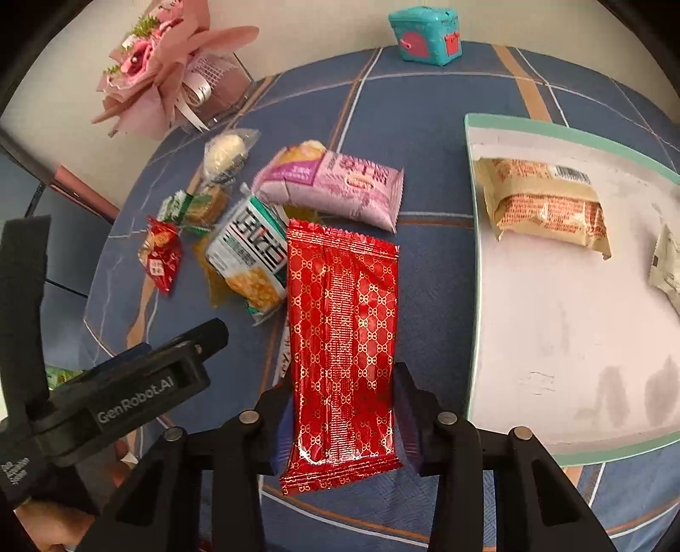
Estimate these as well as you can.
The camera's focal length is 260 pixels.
How far are the tray at (552, 318) and the tabletop at (425, 128) from each other? -> 7.5 in.
What's the length of the vector from the long foil packet at (340, 340) to the corn snack pack at (251, 259)? -> 3.3 in.
Looking at this photo, what's the depth of the pillow pack at (336, 187)? -> 6.0 in.
